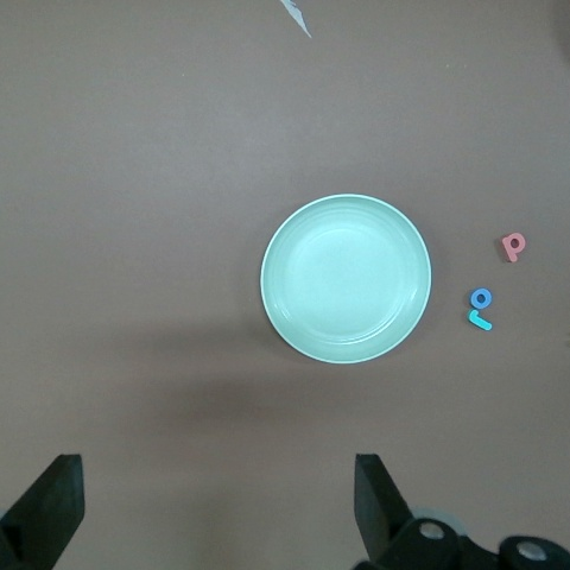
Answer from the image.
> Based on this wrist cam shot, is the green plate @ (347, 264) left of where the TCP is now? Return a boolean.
false
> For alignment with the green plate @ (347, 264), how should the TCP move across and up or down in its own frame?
right 0.13 m; up 0.06 m
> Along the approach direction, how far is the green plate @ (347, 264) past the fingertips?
0.39 m
